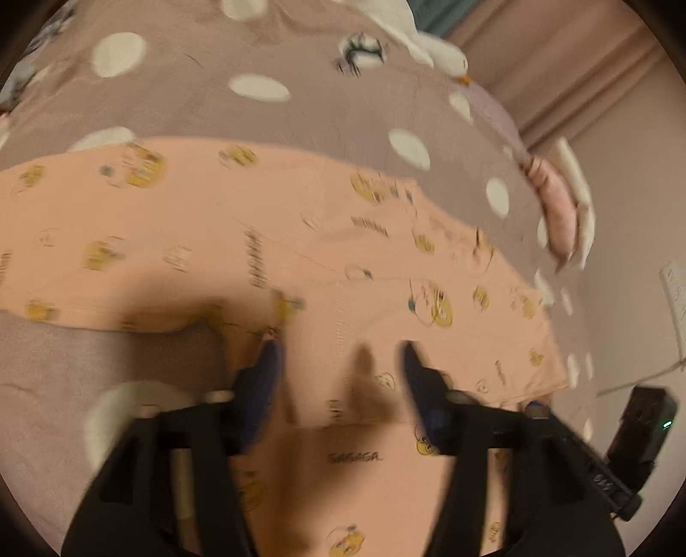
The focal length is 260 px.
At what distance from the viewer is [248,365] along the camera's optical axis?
104 mm

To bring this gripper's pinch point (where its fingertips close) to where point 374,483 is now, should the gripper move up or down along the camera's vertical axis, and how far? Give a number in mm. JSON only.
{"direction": "down", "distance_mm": 70}

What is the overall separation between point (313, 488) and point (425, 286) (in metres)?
0.146

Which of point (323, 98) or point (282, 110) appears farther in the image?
point (323, 98)

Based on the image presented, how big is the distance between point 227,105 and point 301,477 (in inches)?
10.22

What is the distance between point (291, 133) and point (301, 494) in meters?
0.241

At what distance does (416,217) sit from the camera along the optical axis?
214mm

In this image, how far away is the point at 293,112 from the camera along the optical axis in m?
0.206

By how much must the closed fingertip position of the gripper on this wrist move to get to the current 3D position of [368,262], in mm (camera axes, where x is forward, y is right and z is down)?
(34, 15, -46)

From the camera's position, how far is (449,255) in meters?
0.216

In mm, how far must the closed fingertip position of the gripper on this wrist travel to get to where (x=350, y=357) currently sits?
6

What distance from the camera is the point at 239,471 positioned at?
0.267 feet

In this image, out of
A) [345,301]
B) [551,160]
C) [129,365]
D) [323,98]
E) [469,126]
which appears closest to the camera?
[129,365]

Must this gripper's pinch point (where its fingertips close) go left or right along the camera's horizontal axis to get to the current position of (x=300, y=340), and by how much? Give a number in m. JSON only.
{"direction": "left", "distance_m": 0.020}

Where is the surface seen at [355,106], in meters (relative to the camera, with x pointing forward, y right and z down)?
(0.254, 0.013, -0.199)

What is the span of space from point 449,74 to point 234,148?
2.496ft

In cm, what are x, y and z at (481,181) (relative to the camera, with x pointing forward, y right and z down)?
(33.7, 20.7, -14.9)

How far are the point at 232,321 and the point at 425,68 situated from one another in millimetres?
440

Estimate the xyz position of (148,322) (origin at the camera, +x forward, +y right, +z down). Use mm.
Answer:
(88, -83, 18)

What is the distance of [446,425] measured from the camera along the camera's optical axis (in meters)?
0.075

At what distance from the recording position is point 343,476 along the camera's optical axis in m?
0.101

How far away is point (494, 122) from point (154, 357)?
2.848ft

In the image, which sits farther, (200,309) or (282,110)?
(282,110)

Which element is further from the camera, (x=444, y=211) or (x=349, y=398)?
(x=444, y=211)

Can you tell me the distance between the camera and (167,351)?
91mm

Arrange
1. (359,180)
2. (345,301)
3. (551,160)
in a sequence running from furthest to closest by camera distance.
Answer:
(551,160) > (359,180) > (345,301)

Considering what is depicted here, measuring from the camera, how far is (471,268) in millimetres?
226
